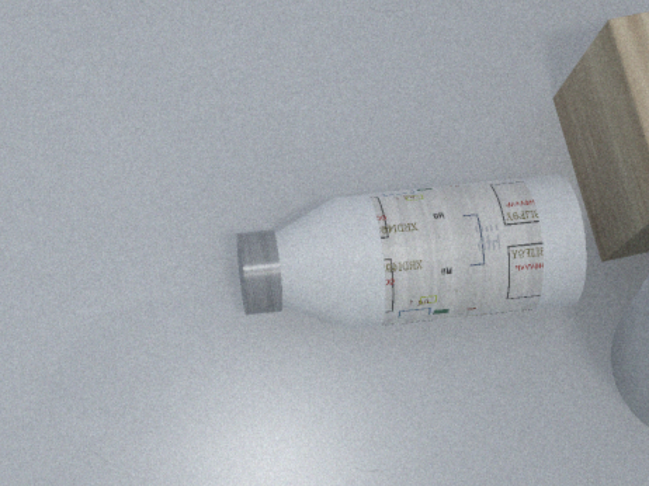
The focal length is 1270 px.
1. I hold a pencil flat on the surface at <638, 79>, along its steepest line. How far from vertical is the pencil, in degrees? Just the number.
90
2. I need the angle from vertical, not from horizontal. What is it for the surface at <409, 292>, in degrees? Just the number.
44
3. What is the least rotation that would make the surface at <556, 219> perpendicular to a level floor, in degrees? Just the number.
86
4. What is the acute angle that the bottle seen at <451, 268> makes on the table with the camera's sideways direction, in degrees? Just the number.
8
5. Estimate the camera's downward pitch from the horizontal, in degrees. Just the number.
74
